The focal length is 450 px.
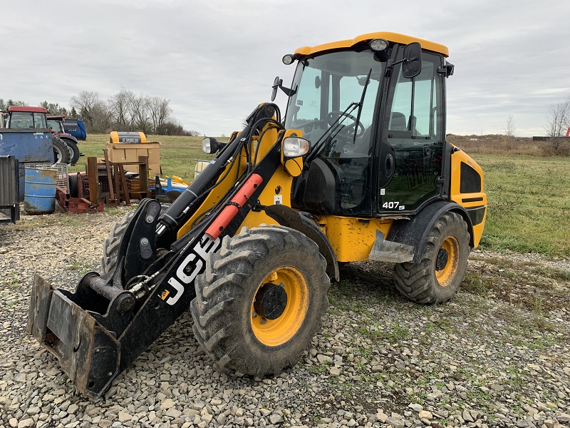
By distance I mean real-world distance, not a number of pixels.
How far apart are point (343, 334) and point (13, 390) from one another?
8.68 ft

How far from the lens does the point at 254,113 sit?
4078 mm

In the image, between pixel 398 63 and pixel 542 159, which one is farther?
pixel 542 159

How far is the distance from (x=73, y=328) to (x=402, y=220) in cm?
339

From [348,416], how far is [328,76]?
331cm

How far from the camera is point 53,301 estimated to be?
10.7 feet

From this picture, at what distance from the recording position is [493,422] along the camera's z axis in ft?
10.00

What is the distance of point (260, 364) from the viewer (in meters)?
3.22

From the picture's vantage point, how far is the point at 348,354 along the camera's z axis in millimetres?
3836

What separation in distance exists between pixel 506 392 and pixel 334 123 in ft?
9.17

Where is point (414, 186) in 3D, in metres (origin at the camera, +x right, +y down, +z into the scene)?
(1.39, -0.29, 4.88)

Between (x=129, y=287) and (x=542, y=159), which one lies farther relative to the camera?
(x=542, y=159)

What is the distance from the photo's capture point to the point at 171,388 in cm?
319

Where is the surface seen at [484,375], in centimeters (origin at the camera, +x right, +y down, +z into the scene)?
(159, 129, 363)

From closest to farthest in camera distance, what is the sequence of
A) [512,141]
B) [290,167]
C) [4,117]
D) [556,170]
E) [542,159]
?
1. [290,167]
2. [4,117]
3. [556,170]
4. [542,159]
5. [512,141]

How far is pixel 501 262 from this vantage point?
707 centimetres

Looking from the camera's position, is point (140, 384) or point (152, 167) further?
point (152, 167)

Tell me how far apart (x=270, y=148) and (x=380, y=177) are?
120 centimetres

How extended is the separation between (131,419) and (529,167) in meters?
28.3

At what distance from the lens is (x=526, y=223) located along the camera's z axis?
10219 mm

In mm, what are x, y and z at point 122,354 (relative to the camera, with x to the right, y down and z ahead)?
(-1064, 919, 2986)

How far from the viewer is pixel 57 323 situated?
10.4ft

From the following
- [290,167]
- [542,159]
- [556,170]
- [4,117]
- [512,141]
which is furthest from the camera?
[512,141]
